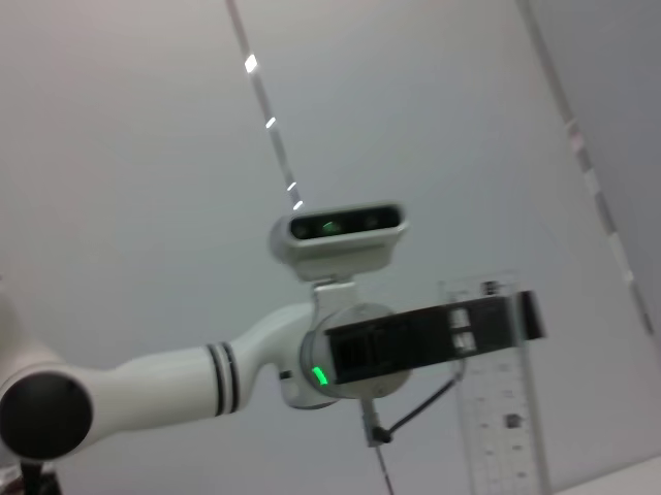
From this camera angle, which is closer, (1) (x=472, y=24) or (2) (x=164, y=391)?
(2) (x=164, y=391)

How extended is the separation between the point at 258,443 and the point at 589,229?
537mm

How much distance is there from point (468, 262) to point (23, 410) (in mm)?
605

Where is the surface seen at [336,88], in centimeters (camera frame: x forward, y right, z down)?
(88.5, -0.2, -22.8)

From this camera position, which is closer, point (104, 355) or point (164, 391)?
point (164, 391)

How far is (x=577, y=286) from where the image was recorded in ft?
2.848

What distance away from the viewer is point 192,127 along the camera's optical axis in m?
0.865

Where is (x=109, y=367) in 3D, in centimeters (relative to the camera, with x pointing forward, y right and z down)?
(80.9, -29.2, 15.3)

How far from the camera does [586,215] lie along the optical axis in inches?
34.52

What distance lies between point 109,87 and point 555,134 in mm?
621

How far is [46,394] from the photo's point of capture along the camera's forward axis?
1.356 feet

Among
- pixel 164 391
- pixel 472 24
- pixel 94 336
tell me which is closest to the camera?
pixel 164 391

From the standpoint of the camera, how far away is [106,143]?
84.9 centimetres

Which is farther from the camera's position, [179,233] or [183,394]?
[179,233]

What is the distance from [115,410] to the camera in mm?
432

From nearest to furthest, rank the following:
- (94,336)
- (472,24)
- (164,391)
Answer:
1. (164,391)
2. (94,336)
3. (472,24)

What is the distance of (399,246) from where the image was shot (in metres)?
0.865

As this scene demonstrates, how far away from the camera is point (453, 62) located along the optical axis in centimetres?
89.6

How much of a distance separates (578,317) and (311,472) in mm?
419

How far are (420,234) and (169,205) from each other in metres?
0.345

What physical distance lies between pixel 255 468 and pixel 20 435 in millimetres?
457

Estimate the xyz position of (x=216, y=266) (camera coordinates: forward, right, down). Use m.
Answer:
(0.843, -0.163, 0.023)

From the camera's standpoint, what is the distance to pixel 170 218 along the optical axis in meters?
0.845
